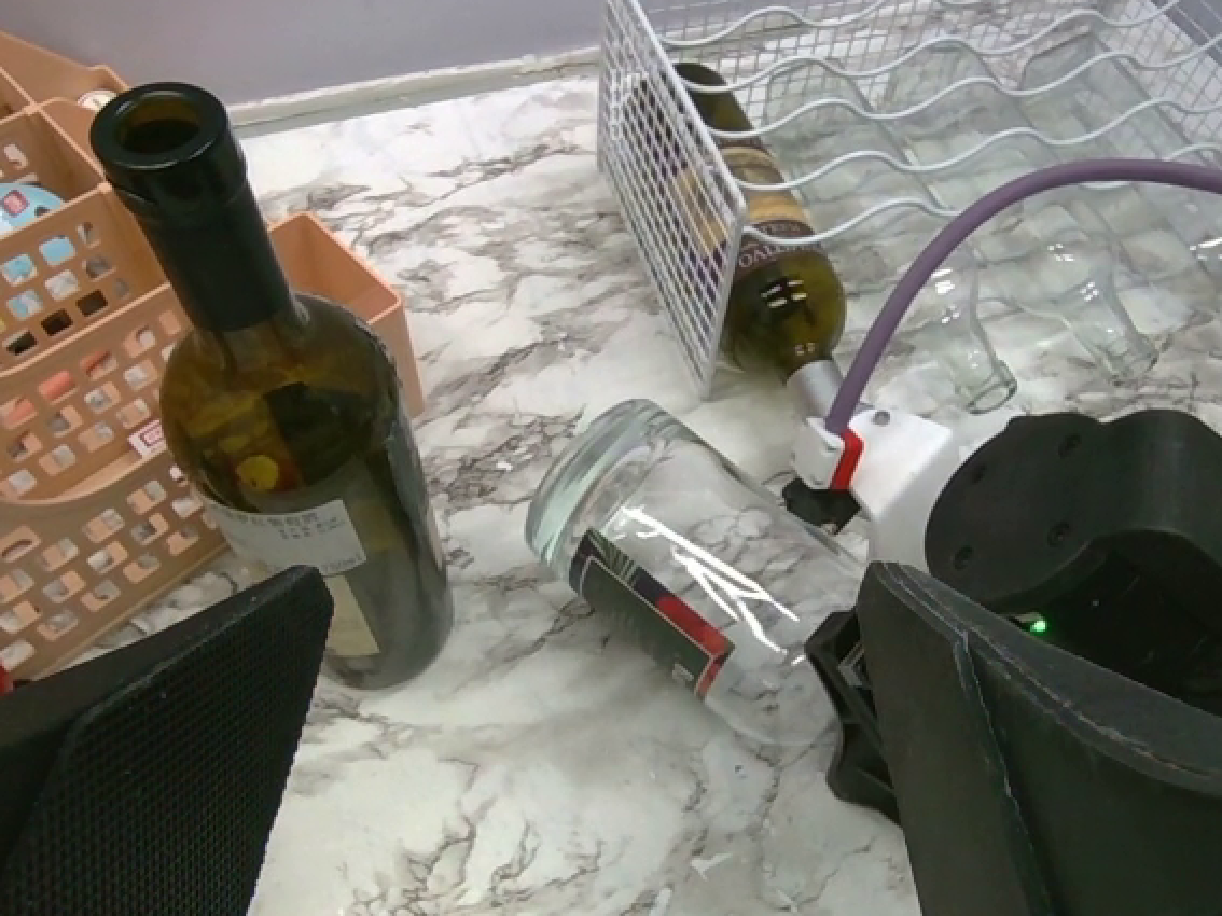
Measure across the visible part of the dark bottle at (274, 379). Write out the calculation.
Physical size ~ 6.7 cm
Edges: (170, 447), (362, 324)
Apparent size = sqrt((362 - 170)**2 + (447 - 324)**2) = 228 px
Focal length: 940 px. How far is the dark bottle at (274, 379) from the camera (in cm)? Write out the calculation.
Depth = focal length * physical size / apparent size = 940 * 6.7 / 228 = 27.6 cm
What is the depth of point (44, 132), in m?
0.504
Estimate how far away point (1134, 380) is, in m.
0.559
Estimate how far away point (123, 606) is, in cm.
43.5
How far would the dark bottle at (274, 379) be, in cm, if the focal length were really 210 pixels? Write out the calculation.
Depth = focal length * physical size / apparent size = 210 * 6.7 / 228 = 6.2 cm
